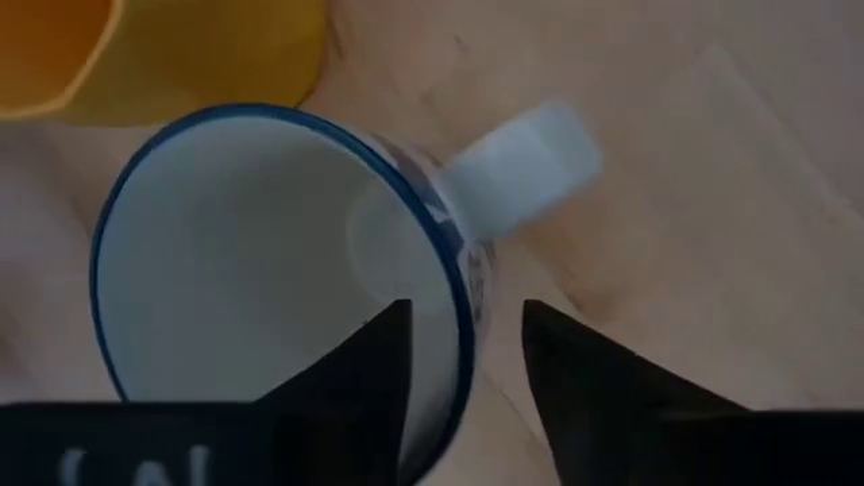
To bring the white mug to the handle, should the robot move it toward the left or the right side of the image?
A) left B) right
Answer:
B
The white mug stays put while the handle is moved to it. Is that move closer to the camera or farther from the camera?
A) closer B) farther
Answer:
B
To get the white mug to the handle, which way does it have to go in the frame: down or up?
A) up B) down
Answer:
A
